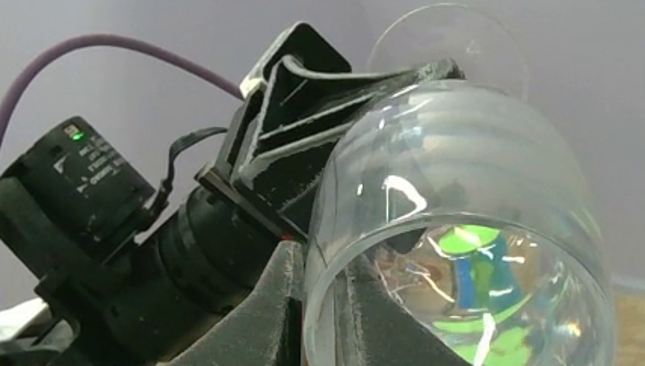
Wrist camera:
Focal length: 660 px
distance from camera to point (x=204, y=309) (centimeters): 29.7
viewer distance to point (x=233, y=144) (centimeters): 27.6
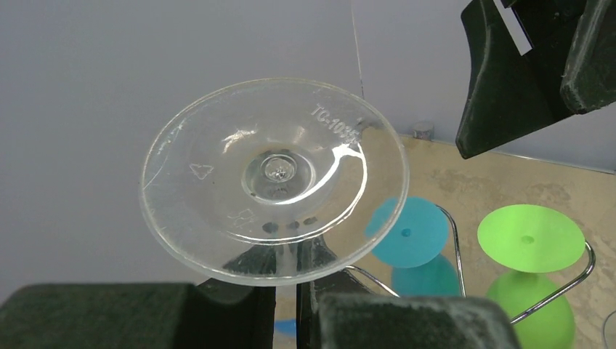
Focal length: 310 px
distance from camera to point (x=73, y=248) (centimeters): 43.4
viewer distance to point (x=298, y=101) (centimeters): 9.6
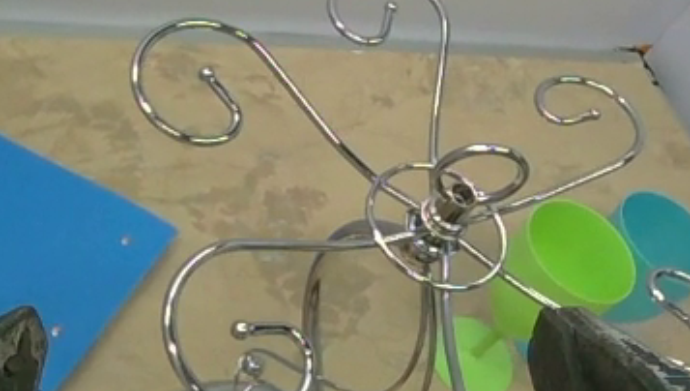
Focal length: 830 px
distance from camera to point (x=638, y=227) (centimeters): 63.9
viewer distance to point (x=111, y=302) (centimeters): 58.1
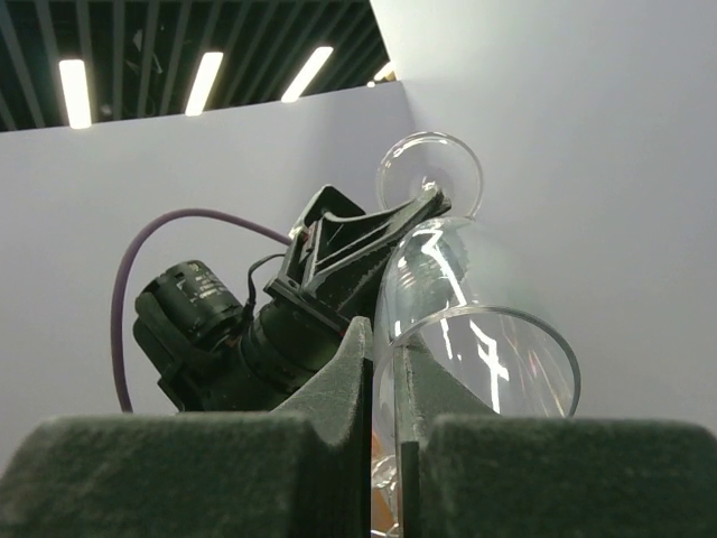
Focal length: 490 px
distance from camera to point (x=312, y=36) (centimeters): 292.9
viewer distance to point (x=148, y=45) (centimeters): 267.3
